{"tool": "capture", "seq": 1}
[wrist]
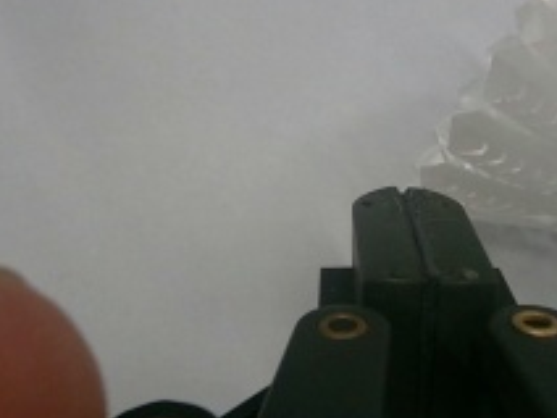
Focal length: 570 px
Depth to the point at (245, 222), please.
The point at (245, 222) is at a depth of 15.4 centimeters.
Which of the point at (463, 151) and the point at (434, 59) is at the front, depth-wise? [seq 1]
Out of the point at (463, 151) and the point at (434, 59), closest to the camera is the point at (463, 151).
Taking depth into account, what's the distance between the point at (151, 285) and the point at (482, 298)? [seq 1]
Measured point to point, the point at (151, 285) and the point at (482, 298) are 9.4 centimeters apart.
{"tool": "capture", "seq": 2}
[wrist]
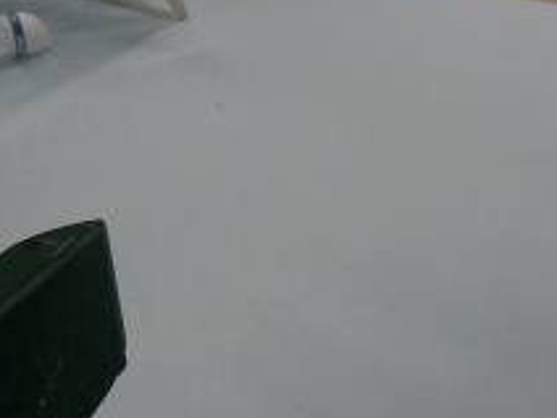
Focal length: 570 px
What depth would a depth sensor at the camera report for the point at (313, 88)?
Seen from the camera, the point at (313, 88) lies at a depth of 32.4 centimeters.
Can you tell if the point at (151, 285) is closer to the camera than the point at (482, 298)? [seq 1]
No.
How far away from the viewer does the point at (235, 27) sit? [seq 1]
The distance from the camera to the point at (235, 27) comes out to 18.6 centimeters.
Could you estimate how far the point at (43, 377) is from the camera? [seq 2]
The picture puts the point at (43, 377) at a depth of 7.3 centimeters.
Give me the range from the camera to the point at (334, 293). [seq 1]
The depth of the point at (334, 293) is 9.4 centimeters.
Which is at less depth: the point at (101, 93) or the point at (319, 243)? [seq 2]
Of the point at (101, 93) and the point at (319, 243), nearest the camera position is the point at (319, 243).
